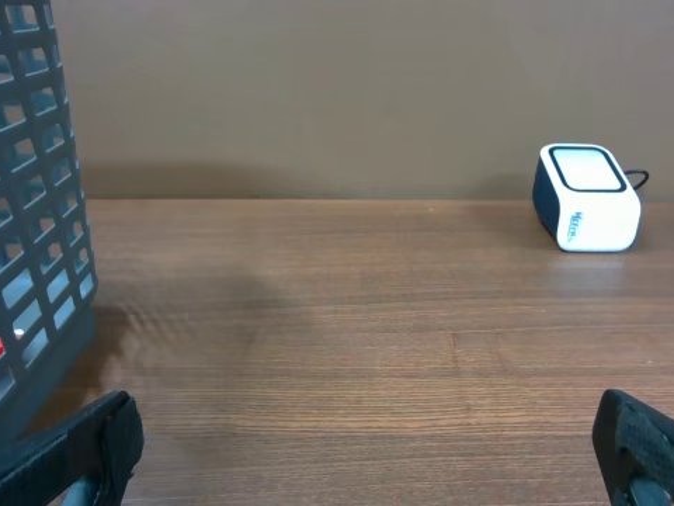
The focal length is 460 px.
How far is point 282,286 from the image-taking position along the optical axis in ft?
1.457

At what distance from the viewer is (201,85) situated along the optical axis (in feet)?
1.891

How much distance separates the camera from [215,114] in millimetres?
594

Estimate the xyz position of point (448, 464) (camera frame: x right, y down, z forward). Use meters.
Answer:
(0.068, 0.129, 0.272)

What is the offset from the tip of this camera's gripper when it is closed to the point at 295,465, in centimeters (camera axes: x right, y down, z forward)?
(-3.0, 9.5, 18.1)

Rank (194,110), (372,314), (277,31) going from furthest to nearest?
(194,110) → (277,31) → (372,314)

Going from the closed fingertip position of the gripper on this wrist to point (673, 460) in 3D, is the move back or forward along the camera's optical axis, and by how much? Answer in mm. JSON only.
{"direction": "back", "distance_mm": 27}

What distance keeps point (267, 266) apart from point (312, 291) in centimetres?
6.8

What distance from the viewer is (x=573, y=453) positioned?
0.274 m

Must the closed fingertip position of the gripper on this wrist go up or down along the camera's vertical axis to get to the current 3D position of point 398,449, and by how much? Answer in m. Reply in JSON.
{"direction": "down", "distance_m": 0.089}

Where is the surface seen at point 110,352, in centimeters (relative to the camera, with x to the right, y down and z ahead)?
(-17.8, 7.8, 36.9)

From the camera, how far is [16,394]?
30.3 cm

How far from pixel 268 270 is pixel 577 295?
0.302 metres

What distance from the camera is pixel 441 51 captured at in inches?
21.17

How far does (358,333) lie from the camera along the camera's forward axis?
0.380 meters

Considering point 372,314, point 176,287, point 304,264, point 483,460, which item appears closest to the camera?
point 483,460

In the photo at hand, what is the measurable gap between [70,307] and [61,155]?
0.382ft

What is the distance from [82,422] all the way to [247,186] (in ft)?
1.898

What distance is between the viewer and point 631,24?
50.8cm

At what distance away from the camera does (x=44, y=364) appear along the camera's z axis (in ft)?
1.088

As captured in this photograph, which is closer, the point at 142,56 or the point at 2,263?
the point at 2,263

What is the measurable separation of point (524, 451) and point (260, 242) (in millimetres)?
346

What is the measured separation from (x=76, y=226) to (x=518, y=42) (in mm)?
513

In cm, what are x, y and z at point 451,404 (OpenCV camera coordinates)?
(8.0, 10.5, 31.2)

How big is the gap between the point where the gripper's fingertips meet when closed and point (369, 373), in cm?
25.2

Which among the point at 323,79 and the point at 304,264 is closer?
the point at 304,264

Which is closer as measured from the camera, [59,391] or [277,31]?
[59,391]
